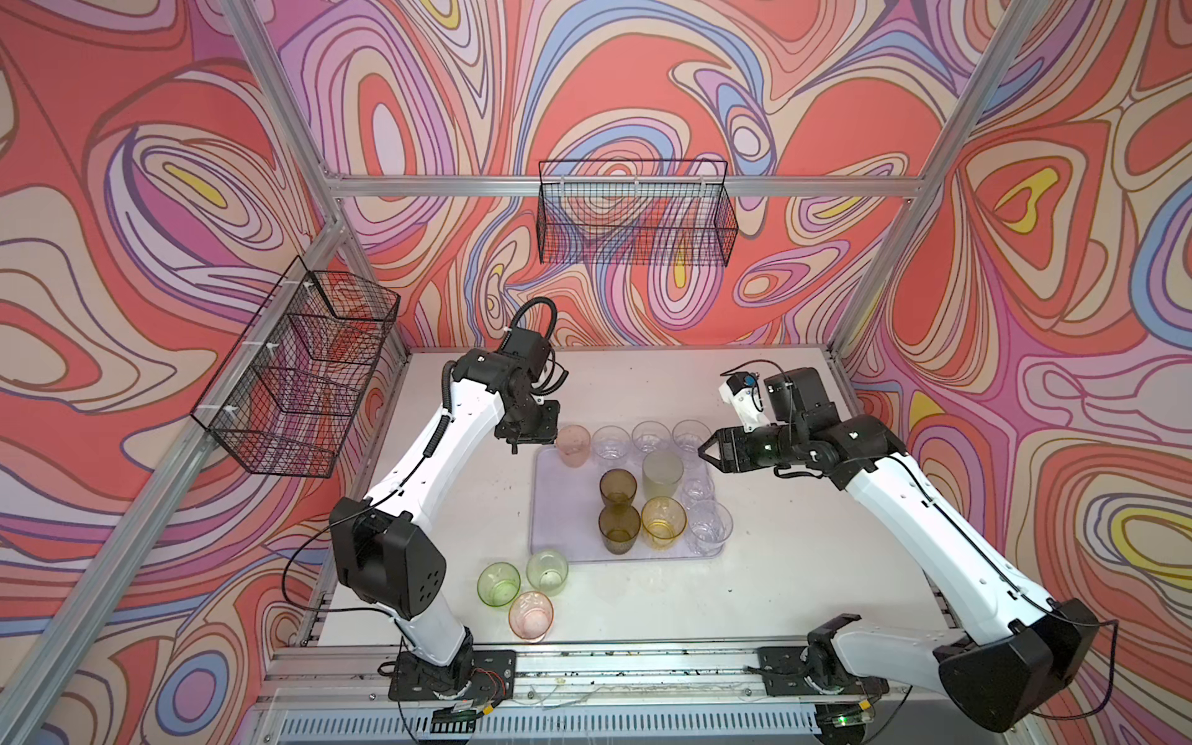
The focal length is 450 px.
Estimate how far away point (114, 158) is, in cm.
52.6
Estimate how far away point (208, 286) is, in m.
0.657
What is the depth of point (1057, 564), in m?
0.664
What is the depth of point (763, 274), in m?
1.104
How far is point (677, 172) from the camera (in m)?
0.925
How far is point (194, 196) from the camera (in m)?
0.632
